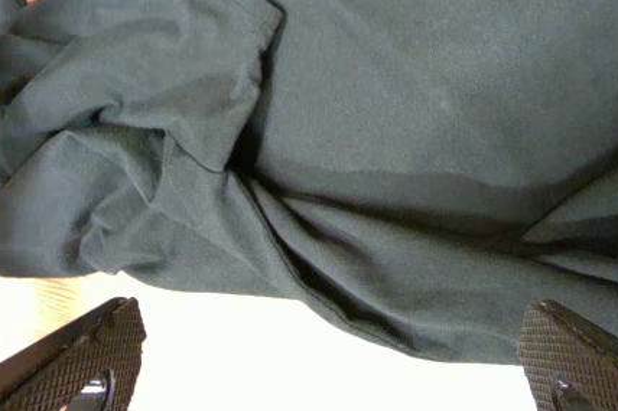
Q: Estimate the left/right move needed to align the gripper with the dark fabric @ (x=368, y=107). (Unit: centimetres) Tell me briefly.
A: Close to 1.8 cm right.
